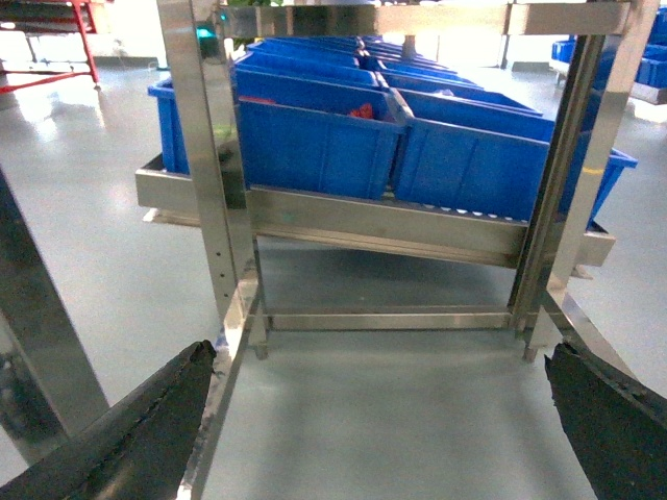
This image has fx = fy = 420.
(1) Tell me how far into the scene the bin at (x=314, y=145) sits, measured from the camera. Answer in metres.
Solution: 0.802
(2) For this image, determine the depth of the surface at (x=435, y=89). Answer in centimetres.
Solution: 147.0
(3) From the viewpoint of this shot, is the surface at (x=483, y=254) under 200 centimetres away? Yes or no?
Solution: Yes.
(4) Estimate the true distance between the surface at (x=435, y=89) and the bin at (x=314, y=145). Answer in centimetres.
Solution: 85.9
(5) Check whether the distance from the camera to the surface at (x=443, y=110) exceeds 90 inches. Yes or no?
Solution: No.
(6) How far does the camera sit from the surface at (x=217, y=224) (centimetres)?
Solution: 76.1
